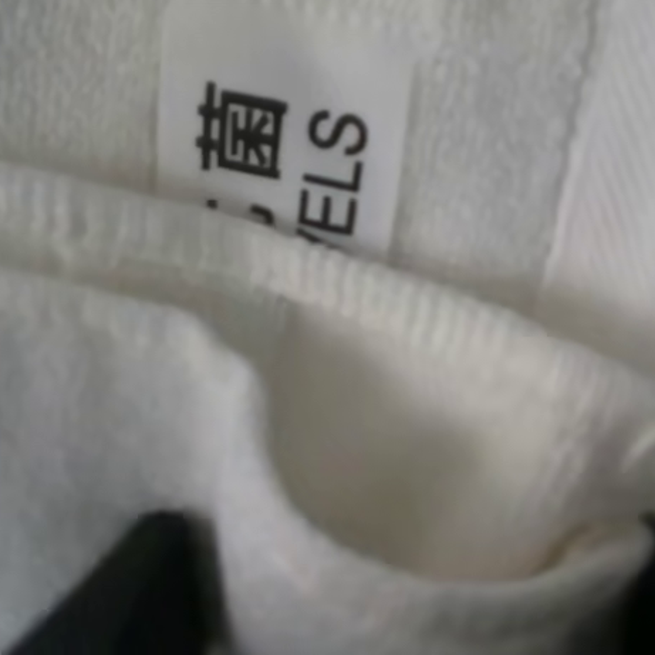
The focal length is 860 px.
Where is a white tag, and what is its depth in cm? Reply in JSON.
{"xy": [287, 135], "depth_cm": 10.5}
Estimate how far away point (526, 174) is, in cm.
10.5
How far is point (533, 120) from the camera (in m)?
0.103
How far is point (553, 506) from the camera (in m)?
0.102
